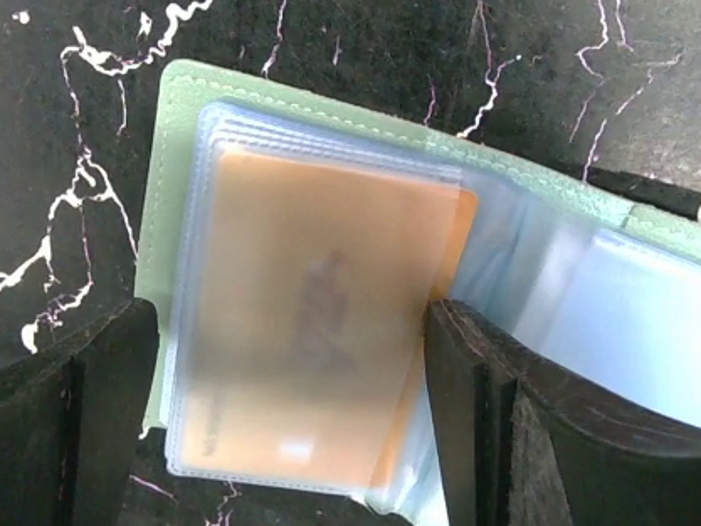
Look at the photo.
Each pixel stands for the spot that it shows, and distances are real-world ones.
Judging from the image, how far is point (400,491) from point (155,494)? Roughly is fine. Best guess: 83 millimetres.
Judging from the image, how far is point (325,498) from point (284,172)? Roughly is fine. Best guess: 102 millimetres.
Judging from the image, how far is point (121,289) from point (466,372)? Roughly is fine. Best guess: 103 millimetres.
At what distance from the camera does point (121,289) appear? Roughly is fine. I'd estimate 176 millimetres.
